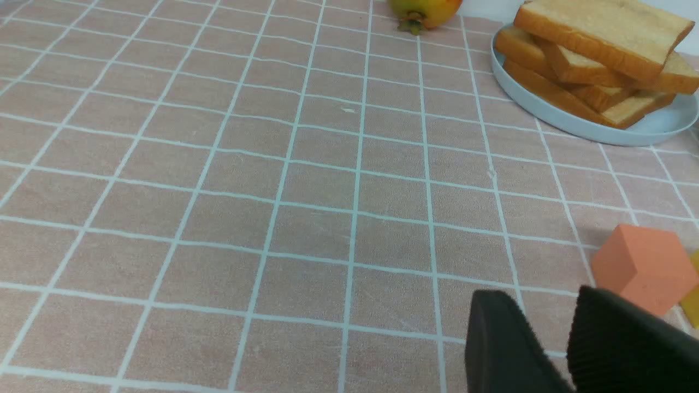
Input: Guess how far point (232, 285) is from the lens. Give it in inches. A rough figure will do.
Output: Along the camera's viewing axis, point (232, 285) is 10 inches out.
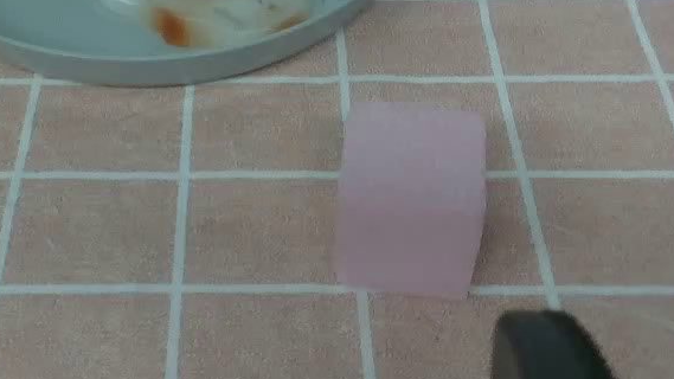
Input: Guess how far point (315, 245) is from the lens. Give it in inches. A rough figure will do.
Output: Along the camera's viewing axis, point (315, 245) is 11 inches out.
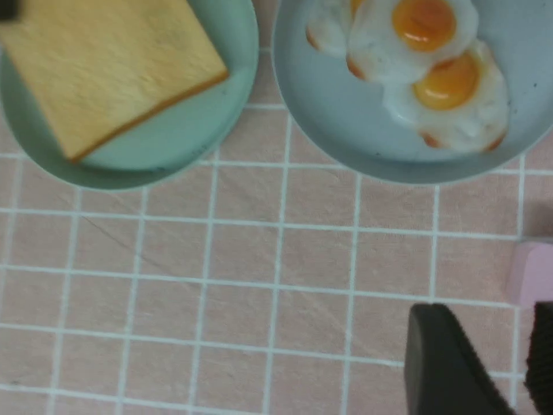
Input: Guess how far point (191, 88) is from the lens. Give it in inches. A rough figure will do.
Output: Along the camera's viewing axis, point (191, 88) is 13 inches out.
